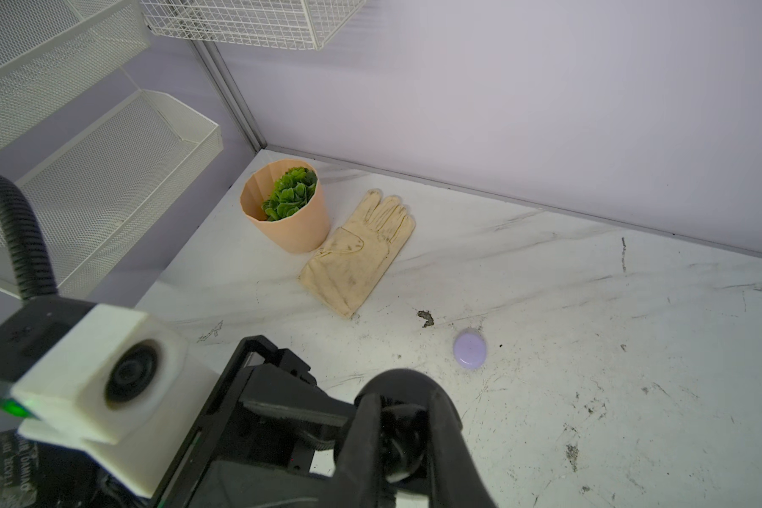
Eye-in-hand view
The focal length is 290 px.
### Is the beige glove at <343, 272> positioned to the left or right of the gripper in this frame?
left

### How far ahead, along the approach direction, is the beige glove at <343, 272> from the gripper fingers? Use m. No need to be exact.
0.39 m

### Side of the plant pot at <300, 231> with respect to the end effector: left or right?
left

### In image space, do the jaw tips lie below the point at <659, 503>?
no

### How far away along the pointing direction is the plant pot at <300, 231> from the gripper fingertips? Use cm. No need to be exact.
39 cm

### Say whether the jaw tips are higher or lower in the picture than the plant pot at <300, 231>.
lower

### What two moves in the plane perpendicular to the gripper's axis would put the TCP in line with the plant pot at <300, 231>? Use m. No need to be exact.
0.17 m left, 0.12 m down

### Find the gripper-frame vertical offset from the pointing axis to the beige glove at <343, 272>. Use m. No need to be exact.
0.19 m down

